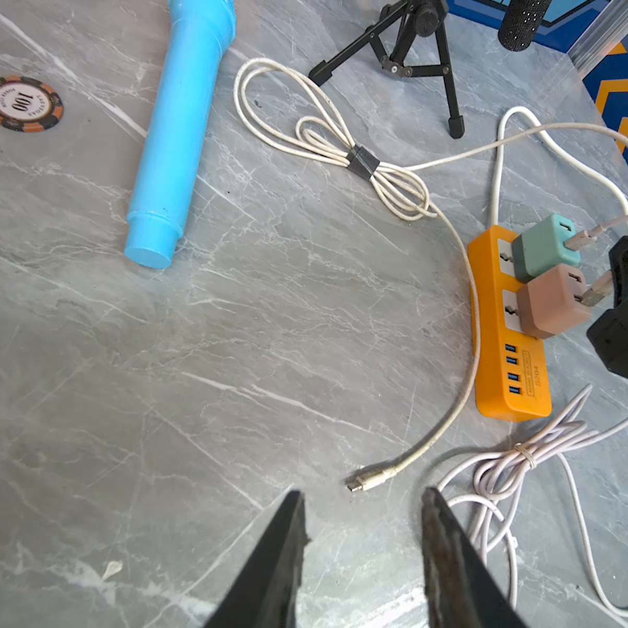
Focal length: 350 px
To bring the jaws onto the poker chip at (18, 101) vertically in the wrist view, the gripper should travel 3.8 inches up.
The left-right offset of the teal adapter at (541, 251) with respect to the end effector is 5.7 inches to the right.
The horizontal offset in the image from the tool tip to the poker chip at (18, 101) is 8.6 inches to the left.
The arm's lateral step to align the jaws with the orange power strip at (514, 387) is 4.5 inches to the right.
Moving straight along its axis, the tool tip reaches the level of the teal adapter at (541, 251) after 8.5 inches.
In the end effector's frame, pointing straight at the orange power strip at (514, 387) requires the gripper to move down.
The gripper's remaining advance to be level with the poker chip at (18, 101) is 7.5 inches.
